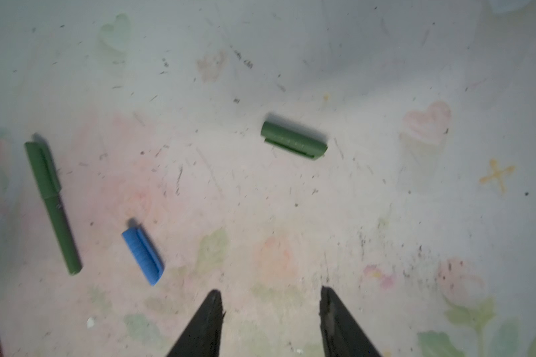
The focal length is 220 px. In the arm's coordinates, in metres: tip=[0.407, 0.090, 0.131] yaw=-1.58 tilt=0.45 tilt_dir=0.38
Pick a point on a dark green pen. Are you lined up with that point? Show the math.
Dark green pen: at (39, 156)
Where the gripper would land: (288, 223)
Error right in the image ~ -0.257 m
Error up in the image ~ 0.060 m
Image right, in the arm's axes = (cos(yaw), sin(yaw)) = (cos(-1.58), sin(-1.58)) = (-0.009, -1.000)
Image up, in the arm's axes = (-sin(yaw), cos(yaw)) = (1.000, -0.009)
Move = error right * image right + error up * image up = -0.257 * (-0.009, -1.000) + 0.060 * (1.000, -0.009) = (0.062, 0.256) m
Goal = tip + move = (0.407, 0.090) + (0.062, 0.256) = (0.469, 0.346) m
Length of the move = sqrt(0.062**2 + 0.256**2) = 0.263 m
Lined up (within 0.02 m)? 0.263 >= 0.02, so no
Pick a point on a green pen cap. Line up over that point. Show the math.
Green pen cap: at (281, 137)
Where the gripper would land: (288, 223)
Error right in the image ~ -0.006 m
Error up in the image ~ 0.073 m
Image right, in the arm's axes = (cos(yaw), sin(yaw)) = (cos(-1.58), sin(-1.58)) = (-0.009, -1.000)
Image up, in the arm's axes = (-sin(yaw), cos(yaw)) = (1.000, -0.009)
Move = error right * image right + error up * image up = -0.006 * (-0.009, -1.000) + 0.073 * (1.000, -0.009) = (0.073, 0.005) m
Goal = tip + move = (0.407, 0.090) + (0.073, 0.005) = (0.480, 0.095) m
Length of the move = sqrt(0.073**2 + 0.005**2) = 0.073 m
Already lined up (within 0.02 m)? 0.073 >= 0.02, so no
